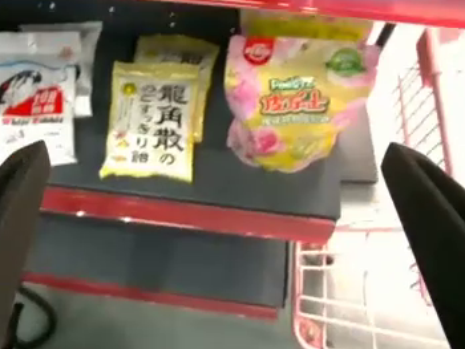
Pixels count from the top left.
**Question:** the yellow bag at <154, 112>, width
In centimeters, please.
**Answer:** ~12.9 centimeters

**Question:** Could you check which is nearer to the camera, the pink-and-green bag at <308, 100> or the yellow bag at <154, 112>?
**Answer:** the pink-and-green bag

